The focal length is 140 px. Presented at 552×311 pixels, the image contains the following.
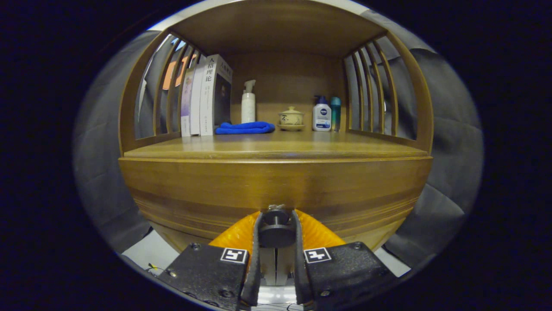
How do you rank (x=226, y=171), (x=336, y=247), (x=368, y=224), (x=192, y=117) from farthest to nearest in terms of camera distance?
(x=192, y=117)
(x=368, y=224)
(x=226, y=171)
(x=336, y=247)

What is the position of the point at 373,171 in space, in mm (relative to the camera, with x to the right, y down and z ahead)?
(102, 17, 126)

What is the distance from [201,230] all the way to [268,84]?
1.612ft

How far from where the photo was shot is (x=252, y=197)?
12.9 centimetres

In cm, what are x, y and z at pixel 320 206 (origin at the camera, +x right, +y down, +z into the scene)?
(4.3, 6.0, 13.6)

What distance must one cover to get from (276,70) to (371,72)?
1.050 feet

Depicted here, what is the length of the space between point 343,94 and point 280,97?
23.8 centimetres

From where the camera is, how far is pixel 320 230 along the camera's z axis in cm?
9.4

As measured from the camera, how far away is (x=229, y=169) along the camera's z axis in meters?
0.120

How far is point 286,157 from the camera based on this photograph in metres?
0.123

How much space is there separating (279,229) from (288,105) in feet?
1.419

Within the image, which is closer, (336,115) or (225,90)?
(225,90)

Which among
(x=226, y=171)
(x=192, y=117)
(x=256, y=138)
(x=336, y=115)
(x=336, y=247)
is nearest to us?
(x=336, y=247)

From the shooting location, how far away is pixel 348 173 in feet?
0.411

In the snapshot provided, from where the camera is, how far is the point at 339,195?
132 mm

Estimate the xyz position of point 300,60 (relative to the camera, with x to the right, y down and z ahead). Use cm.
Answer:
(7.7, -41.5, 38.4)

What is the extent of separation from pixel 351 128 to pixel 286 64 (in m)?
0.354

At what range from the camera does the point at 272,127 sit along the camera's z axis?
362mm

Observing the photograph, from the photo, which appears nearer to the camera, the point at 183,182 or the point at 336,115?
the point at 183,182

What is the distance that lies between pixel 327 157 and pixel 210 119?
0.982 feet

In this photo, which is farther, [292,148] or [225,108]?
[225,108]

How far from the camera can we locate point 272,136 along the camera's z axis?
0.257 meters

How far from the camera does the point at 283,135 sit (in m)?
0.266
